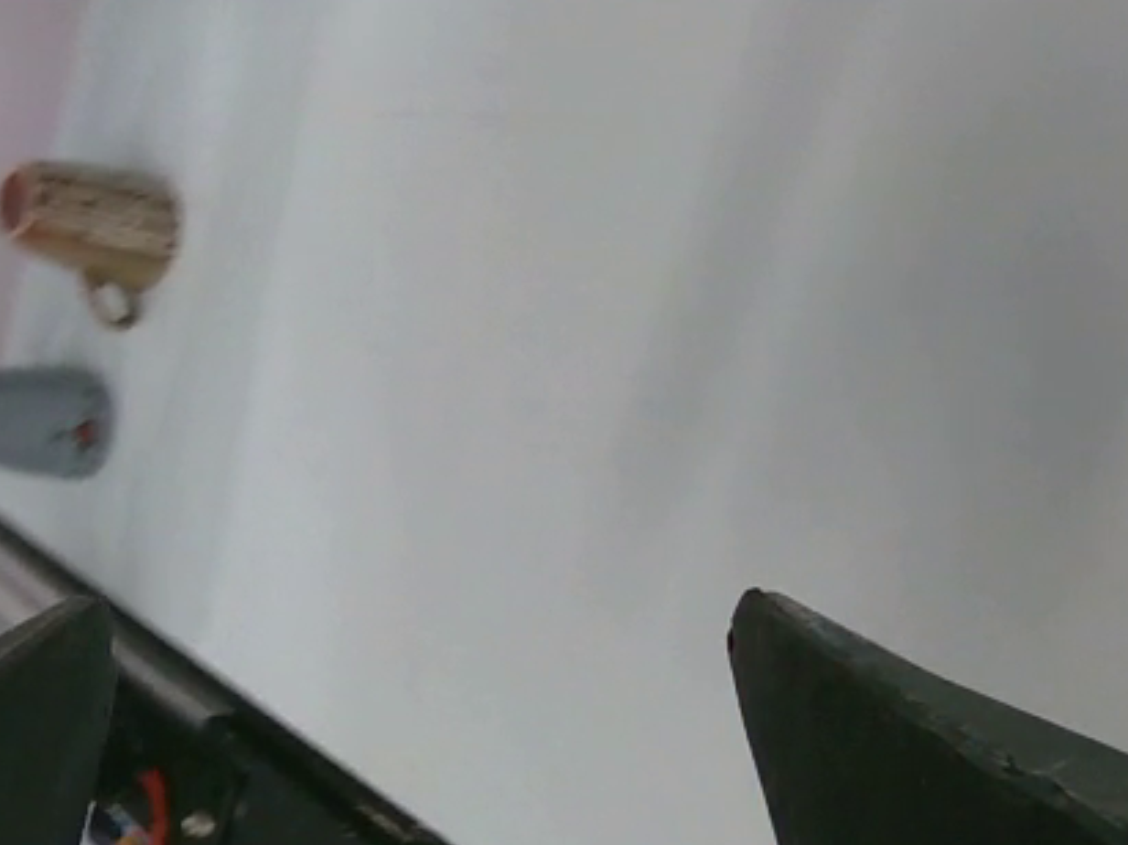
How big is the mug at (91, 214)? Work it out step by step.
Real span ≈ 9.0 cm
Opposite edges: (34, 162), (160, 277)
Span in pixels = √((160 − 34)² + (277 − 162)²) = 171 px
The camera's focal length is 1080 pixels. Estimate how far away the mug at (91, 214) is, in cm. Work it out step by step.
Depth = focal length × real span / span in pixels = 1080 × 9.0 / 171 = 56.8 cm
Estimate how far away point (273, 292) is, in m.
0.568
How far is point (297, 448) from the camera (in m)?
0.549
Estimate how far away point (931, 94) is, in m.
0.360
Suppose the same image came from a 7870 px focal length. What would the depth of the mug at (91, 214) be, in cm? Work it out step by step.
Depth = focal length × real span / span in pixels = 7870 × 9.0 / 171 = 414.2 cm
